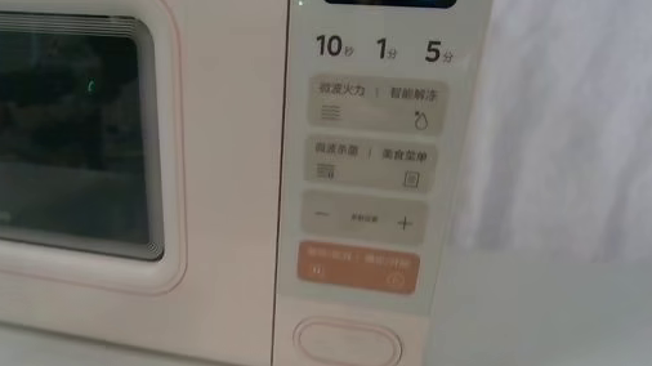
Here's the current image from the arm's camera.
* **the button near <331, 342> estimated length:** 5.6 centimetres
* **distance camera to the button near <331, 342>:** 27.0 centimetres
